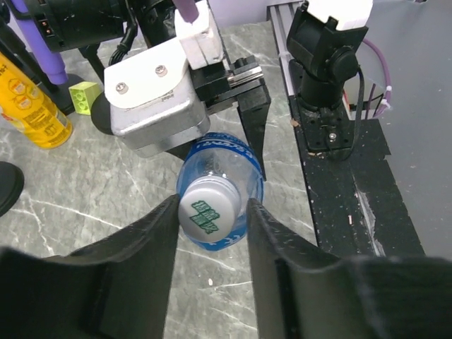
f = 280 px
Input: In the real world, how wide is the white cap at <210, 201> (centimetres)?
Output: 2.9 cm
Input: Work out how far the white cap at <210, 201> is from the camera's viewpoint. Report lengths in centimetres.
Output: 13.3 cm
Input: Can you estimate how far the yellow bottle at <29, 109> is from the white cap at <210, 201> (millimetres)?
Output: 402 mm
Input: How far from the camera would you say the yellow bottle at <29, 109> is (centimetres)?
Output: 40.1 cm
